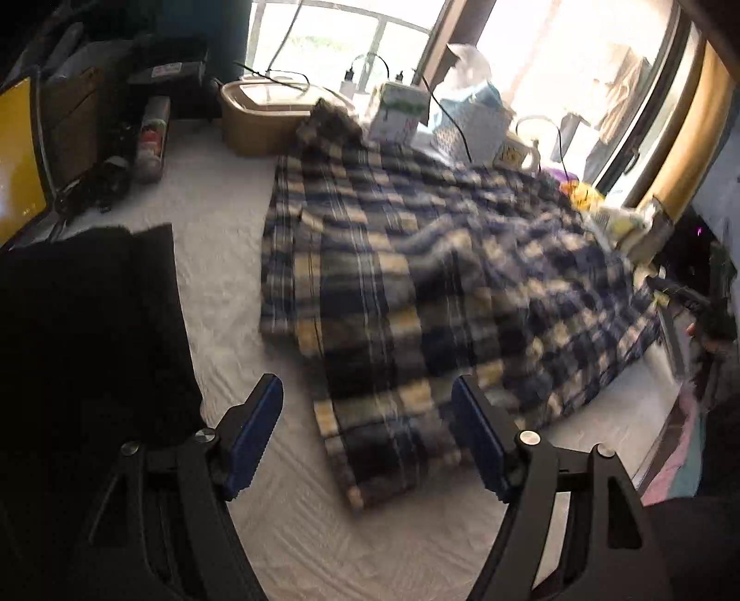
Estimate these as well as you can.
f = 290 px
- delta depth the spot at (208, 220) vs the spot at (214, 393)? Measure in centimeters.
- It's 6.5 cm deeper.
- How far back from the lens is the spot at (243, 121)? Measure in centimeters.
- Somewhere near 21.3 cm.
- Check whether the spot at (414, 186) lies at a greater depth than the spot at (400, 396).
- yes
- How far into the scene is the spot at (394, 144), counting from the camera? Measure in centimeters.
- That's 32.6 cm.
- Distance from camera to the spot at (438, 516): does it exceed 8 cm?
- yes
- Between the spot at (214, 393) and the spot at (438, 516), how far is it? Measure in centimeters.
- ~13.3 cm
